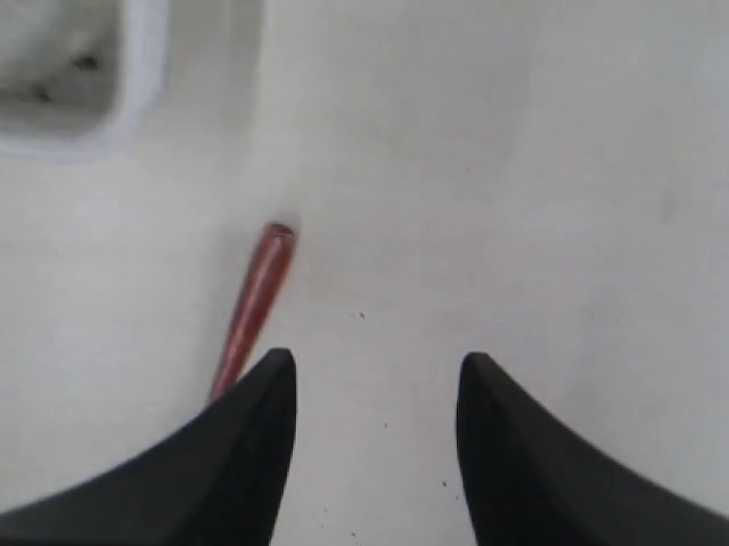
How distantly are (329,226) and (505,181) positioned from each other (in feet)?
0.253

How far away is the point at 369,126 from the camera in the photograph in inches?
8.69

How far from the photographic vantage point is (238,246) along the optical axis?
0.224 m

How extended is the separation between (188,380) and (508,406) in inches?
6.91

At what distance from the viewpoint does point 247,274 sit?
8.98 inches

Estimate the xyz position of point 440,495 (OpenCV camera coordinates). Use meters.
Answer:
(0.037, 0.119, 0.275)

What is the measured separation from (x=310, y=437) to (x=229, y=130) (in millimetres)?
139

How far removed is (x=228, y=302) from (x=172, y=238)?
3.4 cm

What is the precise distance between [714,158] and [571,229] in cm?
7.3

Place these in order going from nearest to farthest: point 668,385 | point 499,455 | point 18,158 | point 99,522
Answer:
point 99,522, point 499,455, point 18,158, point 668,385

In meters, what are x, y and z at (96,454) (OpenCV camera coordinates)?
(-0.112, 0.085, 0.237)

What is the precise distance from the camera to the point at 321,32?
208 mm

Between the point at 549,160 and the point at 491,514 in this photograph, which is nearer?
the point at 491,514

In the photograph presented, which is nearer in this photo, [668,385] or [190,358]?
[190,358]

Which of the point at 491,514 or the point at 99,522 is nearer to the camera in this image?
the point at 99,522

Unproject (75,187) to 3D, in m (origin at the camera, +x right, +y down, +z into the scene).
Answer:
(-0.105, -0.023, 0.207)

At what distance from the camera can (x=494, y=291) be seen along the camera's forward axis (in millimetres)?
252

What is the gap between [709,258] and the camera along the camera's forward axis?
270 millimetres

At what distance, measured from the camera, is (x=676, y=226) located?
261 millimetres

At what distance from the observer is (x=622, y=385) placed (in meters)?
0.279

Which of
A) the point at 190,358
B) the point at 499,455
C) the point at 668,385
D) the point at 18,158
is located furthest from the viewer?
the point at 668,385

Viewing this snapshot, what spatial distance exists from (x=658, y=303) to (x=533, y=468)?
0.229 meters

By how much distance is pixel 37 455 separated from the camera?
23.3cm
